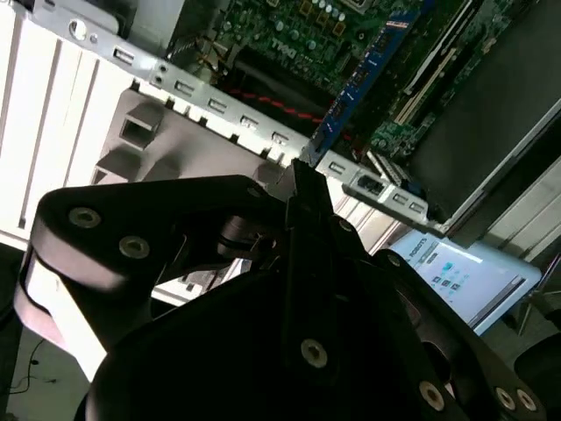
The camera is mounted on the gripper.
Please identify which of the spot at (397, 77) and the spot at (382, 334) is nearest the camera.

The spot at (382, 334).

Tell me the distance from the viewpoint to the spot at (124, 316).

7.2 centimeters.

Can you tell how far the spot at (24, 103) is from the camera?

37.7 centimeters.

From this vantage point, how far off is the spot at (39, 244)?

7.3 centimeters.

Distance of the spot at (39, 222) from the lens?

7.2 centimeters.

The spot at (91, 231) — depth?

7.4 centimeters.

